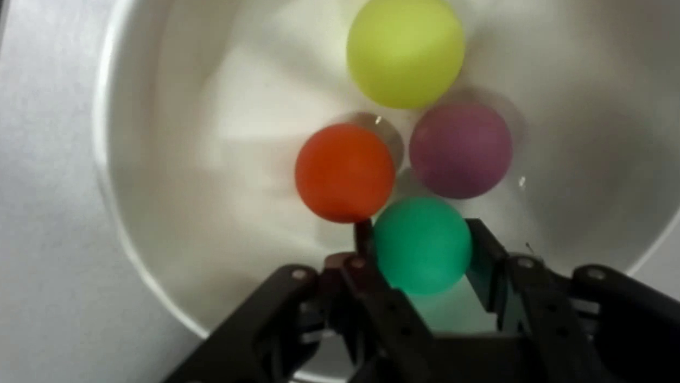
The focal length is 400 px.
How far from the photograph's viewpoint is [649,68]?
0.126 m

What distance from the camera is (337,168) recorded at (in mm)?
137

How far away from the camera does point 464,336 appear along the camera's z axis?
97 millimetres

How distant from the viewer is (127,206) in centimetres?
10.6

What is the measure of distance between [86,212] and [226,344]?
133 mm

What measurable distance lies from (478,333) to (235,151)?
0.108 metres

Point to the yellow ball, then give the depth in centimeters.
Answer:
(405, 51), 12.2 centimeters

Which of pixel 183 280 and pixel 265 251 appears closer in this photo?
pixel 183 280

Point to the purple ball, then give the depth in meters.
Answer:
[460, 151], 0.141 meters

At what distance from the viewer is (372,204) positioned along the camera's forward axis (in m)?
0.144

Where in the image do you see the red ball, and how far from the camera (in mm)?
(344, 174), 137 mm

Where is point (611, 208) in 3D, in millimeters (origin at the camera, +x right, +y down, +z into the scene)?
(99, 6, 145)

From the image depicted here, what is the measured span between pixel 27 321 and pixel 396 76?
0.754 ft

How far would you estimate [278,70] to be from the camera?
0.487ft

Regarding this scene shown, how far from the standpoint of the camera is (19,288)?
0.202m

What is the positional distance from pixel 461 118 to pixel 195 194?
9.8 cm

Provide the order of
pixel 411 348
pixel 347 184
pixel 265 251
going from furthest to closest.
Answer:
pixel 265 251 → pixel 347 184 → pixel 411 348

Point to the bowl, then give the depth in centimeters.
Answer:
(105, 154), 9.4 centimeters

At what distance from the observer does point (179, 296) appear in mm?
124

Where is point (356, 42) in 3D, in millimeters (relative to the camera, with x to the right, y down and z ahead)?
(5, -48, 128)

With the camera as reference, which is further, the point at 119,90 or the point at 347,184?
the point at 347,184

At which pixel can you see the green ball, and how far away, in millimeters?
(421,247), 138 millimeters
